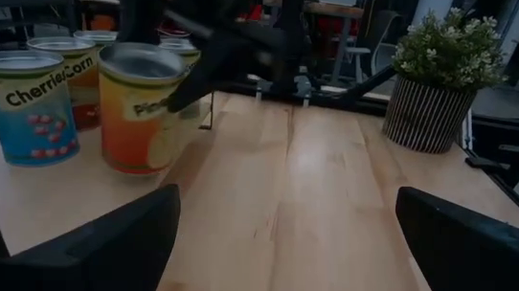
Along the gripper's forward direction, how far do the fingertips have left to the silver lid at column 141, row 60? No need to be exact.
0.18m forward.
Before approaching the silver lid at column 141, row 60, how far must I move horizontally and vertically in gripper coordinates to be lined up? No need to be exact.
0.12m left, 0.04m up.
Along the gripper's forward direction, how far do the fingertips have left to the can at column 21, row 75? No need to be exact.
0.18m forward.
